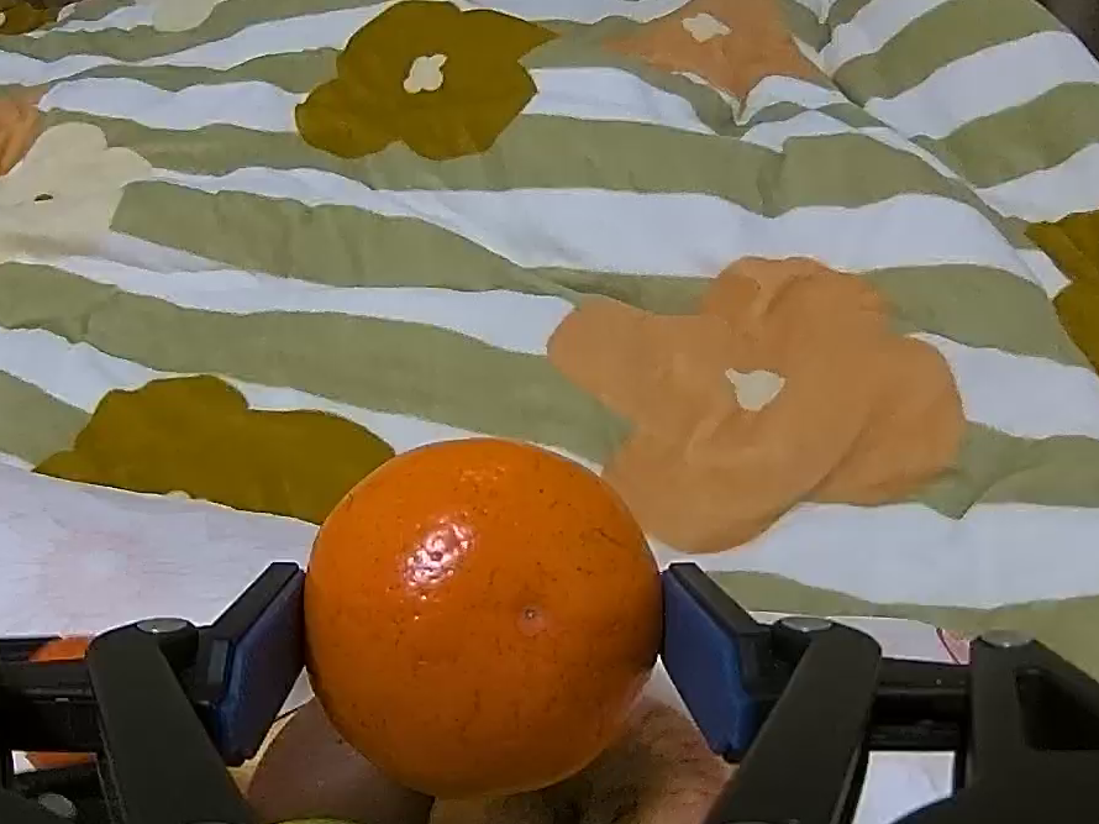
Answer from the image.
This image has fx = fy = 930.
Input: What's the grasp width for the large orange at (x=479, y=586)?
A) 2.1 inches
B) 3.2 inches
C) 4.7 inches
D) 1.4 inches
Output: A
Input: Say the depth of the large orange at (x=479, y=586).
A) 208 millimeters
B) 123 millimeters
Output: B
